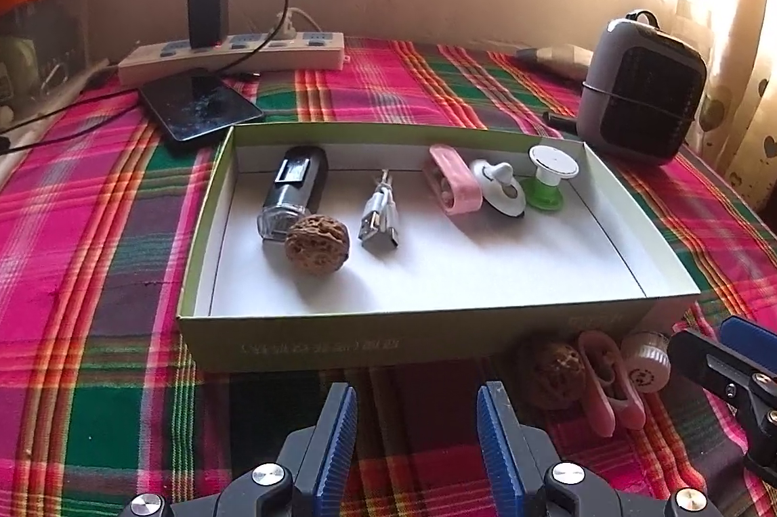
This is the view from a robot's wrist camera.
the walnut at (316, 245) - width - 2.9 cm
the pink case at (448, 174) - width - 2.6 cm
closer: the phone at (196, 107) or the pink case at (448, 174) - the pink case
3D distance between the pink case at (448, 174) and the phone at (196, 107) - 21.9 cm
